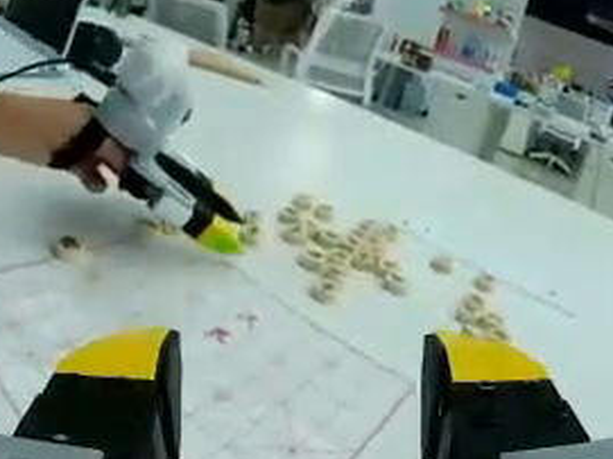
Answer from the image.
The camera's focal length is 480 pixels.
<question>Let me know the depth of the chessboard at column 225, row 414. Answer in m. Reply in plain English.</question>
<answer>The depth at the chessboard at column 225, row 414 is 0.30 meters.</answer>
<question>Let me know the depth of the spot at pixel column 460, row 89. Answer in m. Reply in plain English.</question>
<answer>The depth at the spot at pixel column 460, row 89 is 3.22 meters.</answer>
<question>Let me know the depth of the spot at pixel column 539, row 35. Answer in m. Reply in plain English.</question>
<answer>The depth at the spot at pixel column 539, row 35 is 4.62 meters.</answer>
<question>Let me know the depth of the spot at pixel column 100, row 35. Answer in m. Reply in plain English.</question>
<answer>The depth at the spot at pixel column 100, row 35 is 0.86 meters.</answer>
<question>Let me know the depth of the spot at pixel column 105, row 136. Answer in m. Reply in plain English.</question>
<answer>The depth at the spot at pixel column 105, row 136 is 0.38 meters.</answer>
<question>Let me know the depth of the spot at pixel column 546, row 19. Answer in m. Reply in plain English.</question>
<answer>The depth at the spot at pixel column 546, row 19 is 4.53 meters.</answer>
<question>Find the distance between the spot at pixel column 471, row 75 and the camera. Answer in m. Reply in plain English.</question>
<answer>From the lens, the spot at pixel column 471, row 75 is about 3.81 meters away.</answer>
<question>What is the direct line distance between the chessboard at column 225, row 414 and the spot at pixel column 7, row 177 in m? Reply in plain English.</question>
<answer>A straight line from the chessboard at column 225, row 414 to the spot at pixel column 7, row 177 would be 0.35 meters long.</answer>
